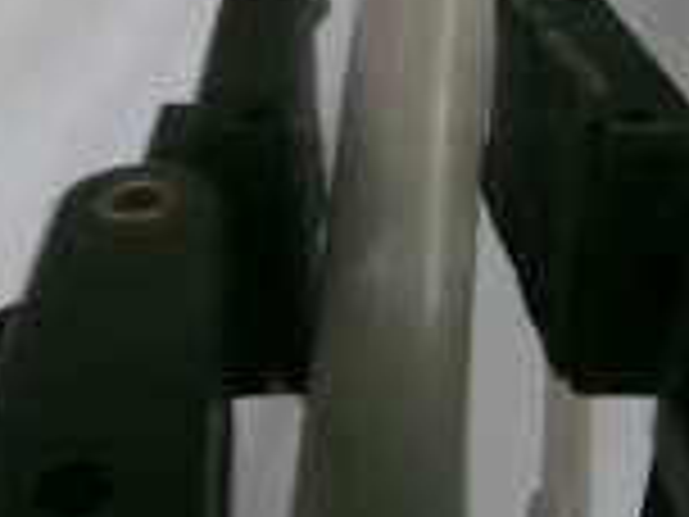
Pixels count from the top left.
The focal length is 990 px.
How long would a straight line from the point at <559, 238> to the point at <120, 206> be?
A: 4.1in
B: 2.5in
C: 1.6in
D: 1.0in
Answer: C
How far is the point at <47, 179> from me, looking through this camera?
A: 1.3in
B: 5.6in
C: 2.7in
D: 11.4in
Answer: D
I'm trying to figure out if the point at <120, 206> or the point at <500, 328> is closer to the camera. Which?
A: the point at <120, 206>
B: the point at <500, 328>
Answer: A
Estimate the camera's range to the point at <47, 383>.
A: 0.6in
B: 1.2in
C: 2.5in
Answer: C
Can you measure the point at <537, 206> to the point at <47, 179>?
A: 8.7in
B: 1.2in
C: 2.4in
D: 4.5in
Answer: A
